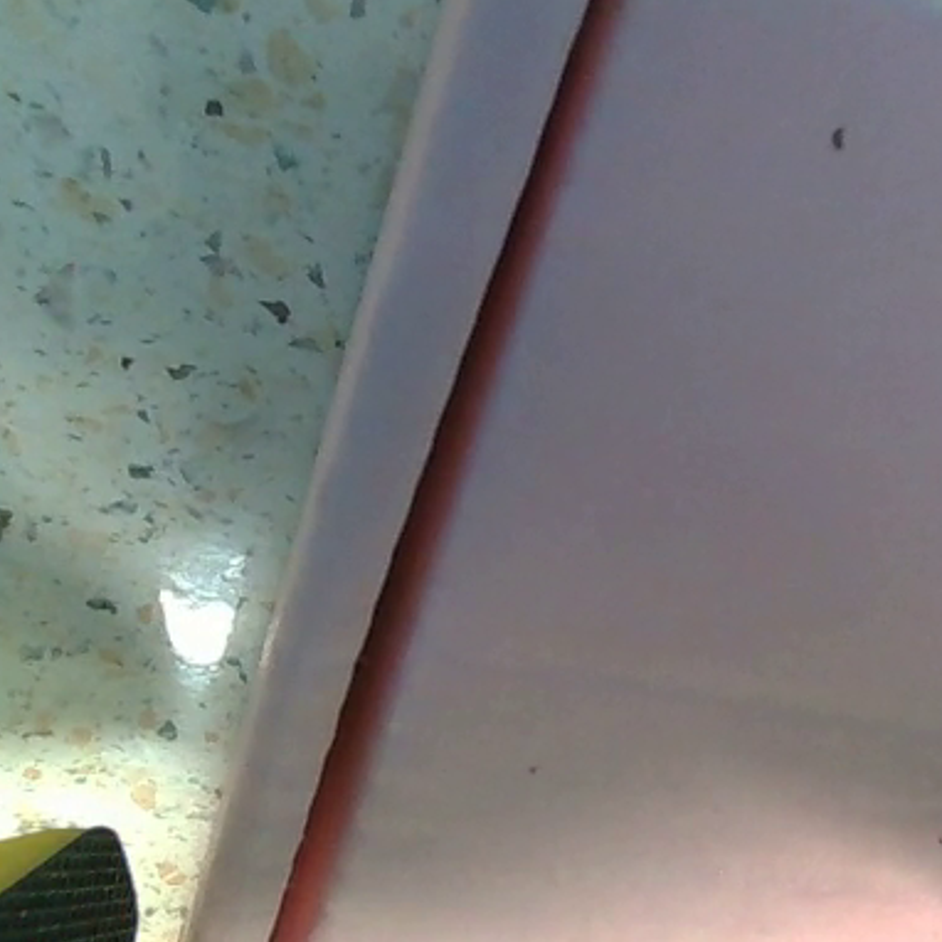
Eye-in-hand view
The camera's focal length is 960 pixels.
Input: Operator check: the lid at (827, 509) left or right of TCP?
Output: That's right.
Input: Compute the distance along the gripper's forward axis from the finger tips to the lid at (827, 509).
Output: Still 2.6 cm.
